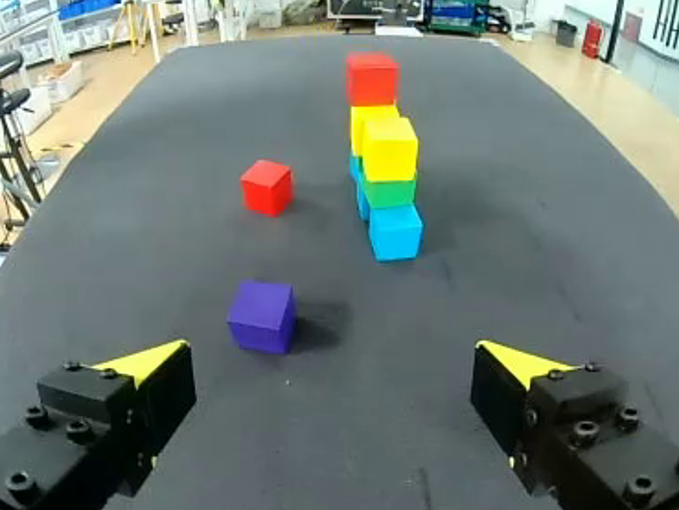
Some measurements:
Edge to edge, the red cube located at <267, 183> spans 39 mm.
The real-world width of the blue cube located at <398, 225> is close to 35 mm.
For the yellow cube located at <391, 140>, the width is 33 mm.
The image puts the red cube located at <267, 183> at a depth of 290 mm.
